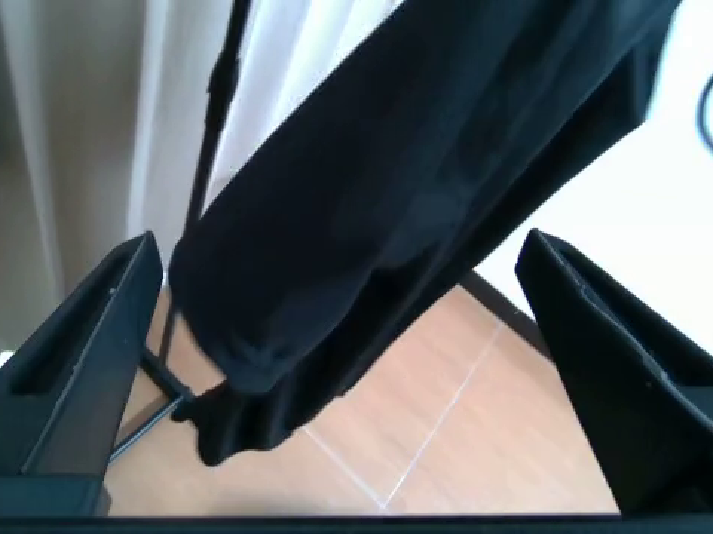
estimated 3D distance, the surface at [534, 450] to the surface at [0, 288] = 140.2 cm
camera depth of the surface at [534, 450] = 145.1 cm
additional distance the surface at [449, 380] beyond the surface at [217, 103] = 91.5 cm
